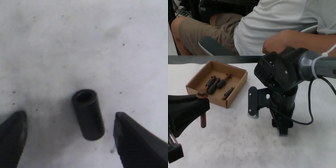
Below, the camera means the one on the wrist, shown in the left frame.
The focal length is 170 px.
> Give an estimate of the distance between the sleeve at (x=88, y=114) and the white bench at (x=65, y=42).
approx 5.3 cm
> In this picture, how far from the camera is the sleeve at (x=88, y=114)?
12.0 cm from the camera.
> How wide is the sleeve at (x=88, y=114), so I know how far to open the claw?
That'd be about 1.9 cm.
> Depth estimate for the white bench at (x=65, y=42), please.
10.4 cm or so.
